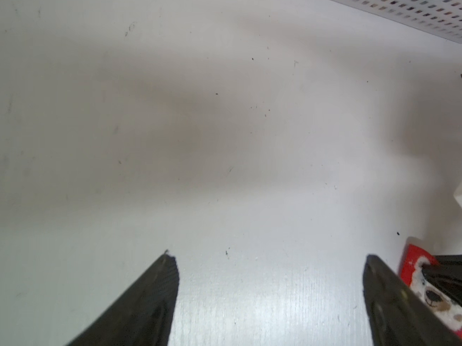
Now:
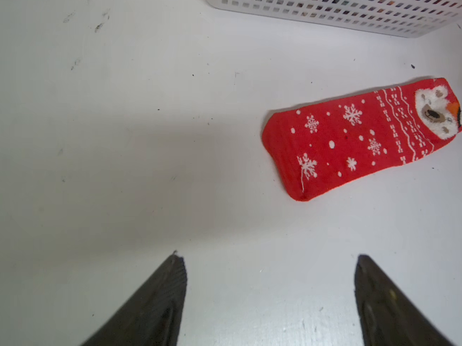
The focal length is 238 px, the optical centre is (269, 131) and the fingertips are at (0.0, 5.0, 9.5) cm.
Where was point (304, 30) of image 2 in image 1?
[366, 21]
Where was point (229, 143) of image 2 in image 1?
[280, 139]
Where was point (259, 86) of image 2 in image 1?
[316, 79]
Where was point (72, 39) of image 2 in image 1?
out of view
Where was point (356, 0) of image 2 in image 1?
out of view
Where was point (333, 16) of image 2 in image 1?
[402, 12]
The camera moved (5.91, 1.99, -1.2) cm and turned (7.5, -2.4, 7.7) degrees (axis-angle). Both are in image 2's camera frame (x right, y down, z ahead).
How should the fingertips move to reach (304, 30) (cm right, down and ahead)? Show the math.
In image 1: (366, 21)
Lens distortion: small
With the camera's turn undone = (366, 21) rotated by (-7.5, 2.4, -7.7) degrees = (359, 43)
Parallax in x = 359 − 304 = 55 px
Pixels from centre = 359 − 269 = 90 px
Depth = (focal length × move right − pixels from centre × move ahead) / parallax = (238 × 5.91 − 90 × (-1.2)) / 55 = (1406.58 − (-108)) / 55 = 1514.58 / 55 = 27.5 cm
Right of the camera ≈ 4.1 cm
Down from the camera ≈ -11.1 cm
Offset = (right, down, depth) − fingertips = (4.1, -11.1, 27.5) − (0.0, 5.0, 9.5) = (4.1, -16.1, 18.0) cm
Between the fingers? no
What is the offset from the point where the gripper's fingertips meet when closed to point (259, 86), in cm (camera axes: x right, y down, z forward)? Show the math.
In image 1: (316, 79)
Lens distortion: small
With the camera's turn undone = (316, 79) rotated by (-7.5, 2.4, -7.7) degrees = (320, 104)
Parallax in x = 320 − 259 = 61 px
Pixels from centre = 320 − 269 = 51 px
Depth = (focal length × move right − pixels from centre × move ahead) / parallax = (238 × 5.91 − 51 × (-1.2)) / 61 = (1406.58 − (-61.2)) / 61 = 1467.78 / 61 = 24.1 cm
Right of the camera ≈ -1.0 cm
Down from the camera ≈ -4.3 cm
Offset = (right, down, depth) − fingertips = (-1.0, -4.3, 24.1) − (0.0, 5.0, 9.5) = (-1.0, -9.3, 14.6) cm
Between the fingers? no
